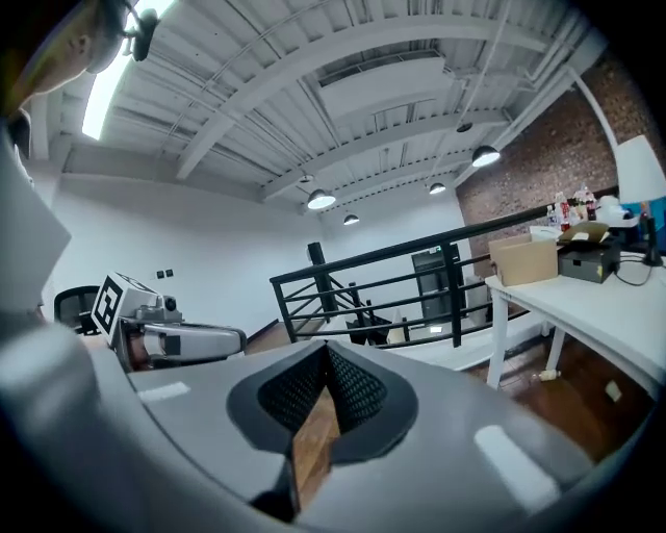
Give the 3D distance separating pixel (302, 225) and pixel (299, 242). Report lengths in centimetres.
=> Approx. 70 centimetres.
Which is the more distant of pixel (449, 340) and pixel (232, 184)?
=> Pixel (232, 184).
whats closer to the camera pixel (302, 225) or pixel (349, 173)
=> Pixel (349, 173).
